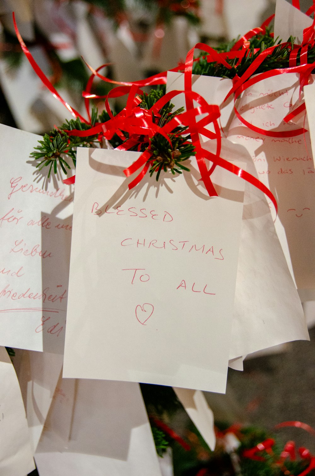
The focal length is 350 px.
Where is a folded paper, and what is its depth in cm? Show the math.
Pixel: (151, 275)
Edge pixels: (137, 153), (156, 382)
Size in the image = sqrt((156 - 137)**2 + (382 - 153)**2) = 230 px
Physical size ~ 12.8 cm
Distance = focal length * physical size / size in the image = 350 * 12.8 / 230 = 19.5 cm
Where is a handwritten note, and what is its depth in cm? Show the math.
Pixel: (255, 246)
Edge pixels: (214, 77), (274, 344)
Size in the image = sqrt((274 - 214)**2 + (344 - 77)**2) = 274 px
Physical size ~ 16.6 cm
Distance = focal length * physical size / size in the image = 350 * 16.6 / 274 = 21.2 cm
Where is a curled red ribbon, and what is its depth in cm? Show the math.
Pixel: (146, 124)
Edge pixels: (23, 50), (276, 202)
Size in the image = sqrt((276 - 23)**2 + (202 - 50)**2) = 295 px
Physical size ~ 16.7 cm
Distance = focal length * physical size / size in the image = 350 * 16.7 / 295 = 19.8 cm
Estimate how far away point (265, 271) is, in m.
0.212
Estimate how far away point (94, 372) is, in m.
0.191
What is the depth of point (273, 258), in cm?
21.0
